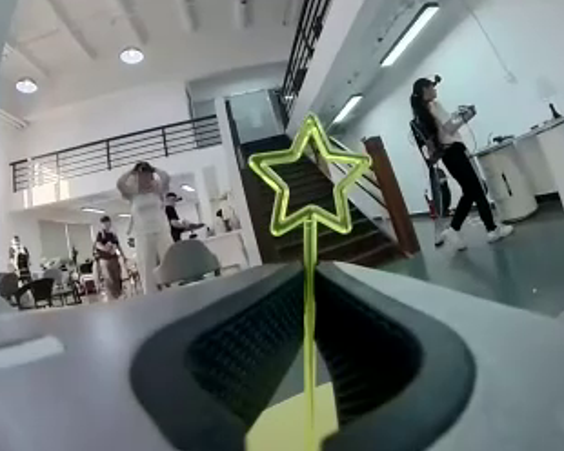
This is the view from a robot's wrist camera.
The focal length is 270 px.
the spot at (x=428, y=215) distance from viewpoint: 4.0 m
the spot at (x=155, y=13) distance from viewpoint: 5.2 m
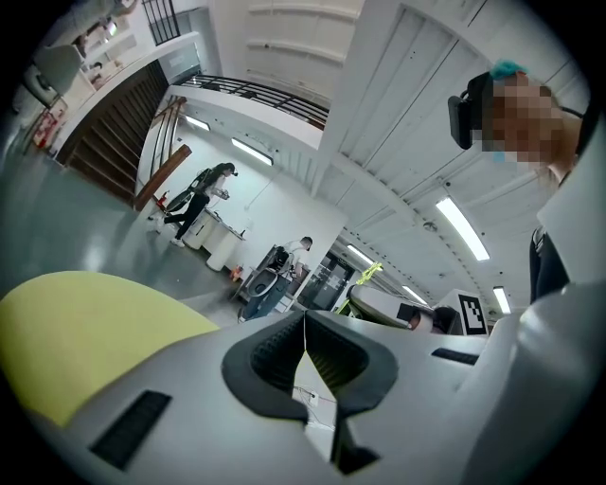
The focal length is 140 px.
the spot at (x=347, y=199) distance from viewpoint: 2.7 m
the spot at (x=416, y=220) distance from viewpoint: 1.8 m
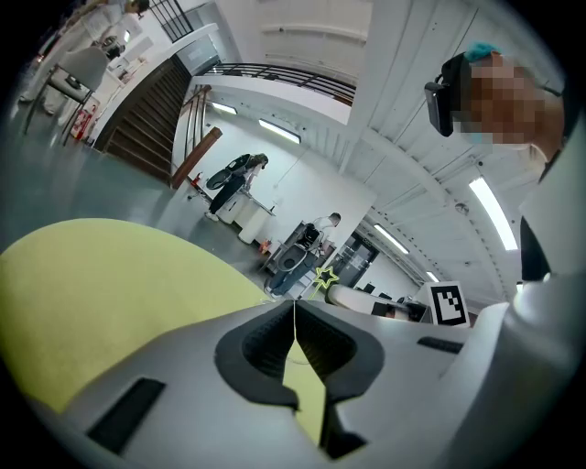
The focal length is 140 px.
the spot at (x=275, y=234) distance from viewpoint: 2.8 m
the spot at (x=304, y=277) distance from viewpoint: 2.3 m
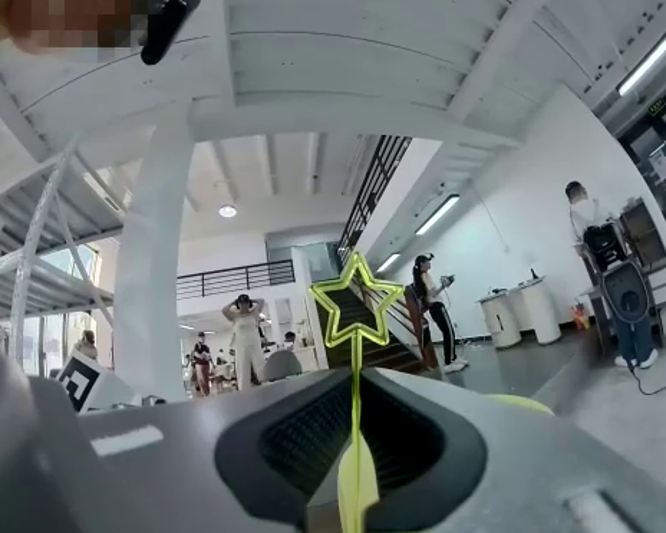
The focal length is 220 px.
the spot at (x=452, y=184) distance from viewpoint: 3.0 m
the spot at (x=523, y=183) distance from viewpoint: 2.0 m
